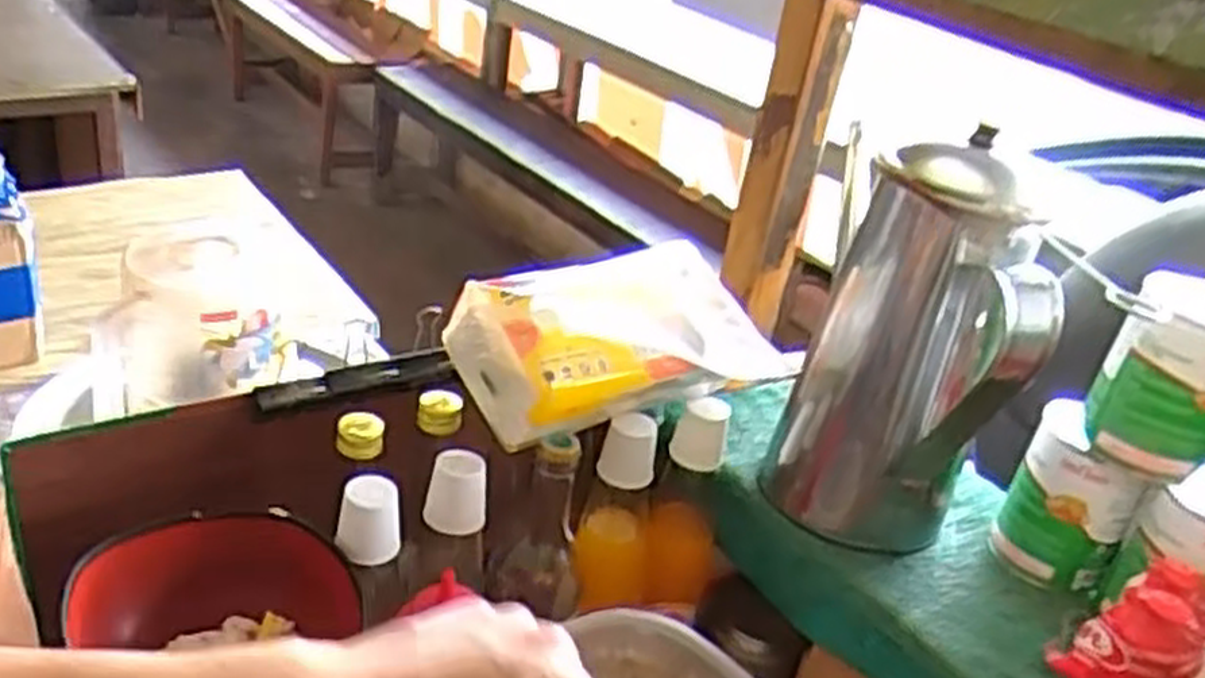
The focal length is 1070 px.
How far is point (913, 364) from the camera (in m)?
0.63
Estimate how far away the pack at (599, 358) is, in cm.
71.1
